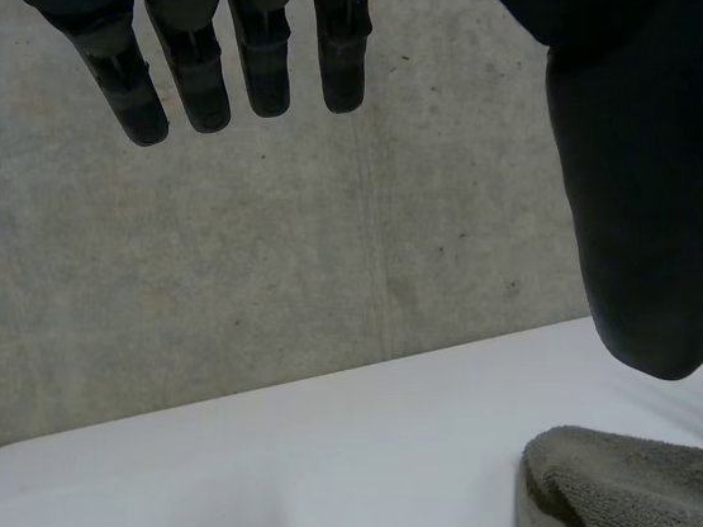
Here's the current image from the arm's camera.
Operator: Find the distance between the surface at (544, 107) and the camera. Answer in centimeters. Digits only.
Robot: 74.7
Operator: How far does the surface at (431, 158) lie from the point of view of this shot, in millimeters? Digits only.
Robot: 716
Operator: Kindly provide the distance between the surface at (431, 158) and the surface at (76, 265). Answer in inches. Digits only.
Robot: 19.5
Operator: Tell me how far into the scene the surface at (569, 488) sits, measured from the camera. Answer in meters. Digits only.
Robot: 0.330
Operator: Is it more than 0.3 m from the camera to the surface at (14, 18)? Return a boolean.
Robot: True
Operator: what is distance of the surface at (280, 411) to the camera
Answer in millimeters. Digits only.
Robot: 628
